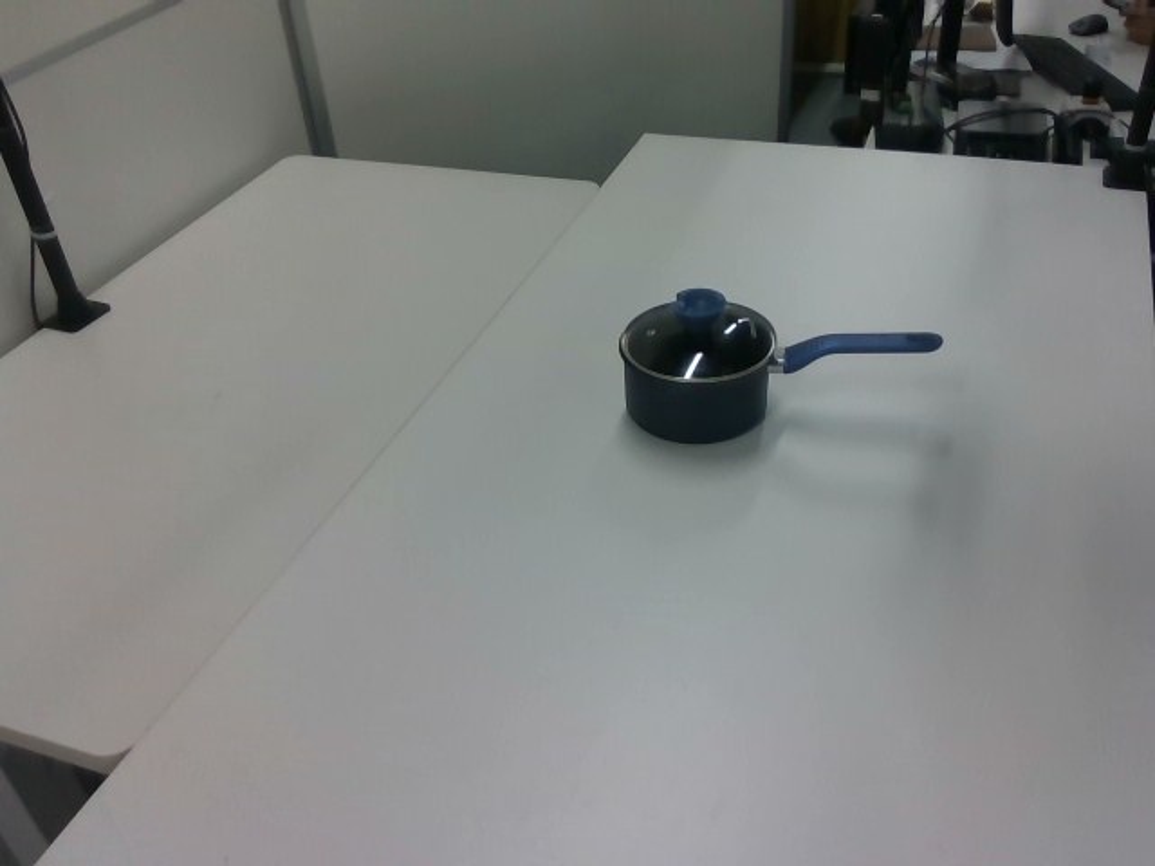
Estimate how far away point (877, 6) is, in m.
0.97
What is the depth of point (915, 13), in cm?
100.1
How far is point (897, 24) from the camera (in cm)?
97.8
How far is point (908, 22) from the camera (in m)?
0.98
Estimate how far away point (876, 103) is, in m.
1.00
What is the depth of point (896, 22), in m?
0.97
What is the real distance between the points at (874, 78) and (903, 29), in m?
0.06
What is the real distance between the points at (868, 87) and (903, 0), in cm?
8.1
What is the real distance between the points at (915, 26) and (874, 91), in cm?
8.7
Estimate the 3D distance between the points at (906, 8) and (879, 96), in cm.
8.1
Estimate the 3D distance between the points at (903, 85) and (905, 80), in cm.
0.6
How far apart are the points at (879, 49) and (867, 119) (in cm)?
7.2
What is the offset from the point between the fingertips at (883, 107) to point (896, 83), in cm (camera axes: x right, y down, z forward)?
1.9, -3.0, 2.5
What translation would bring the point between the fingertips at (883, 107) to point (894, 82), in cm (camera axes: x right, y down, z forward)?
1.7, -3.2, 2.5
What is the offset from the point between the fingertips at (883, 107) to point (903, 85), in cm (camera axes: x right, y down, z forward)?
2.6, -2.8, 2.3
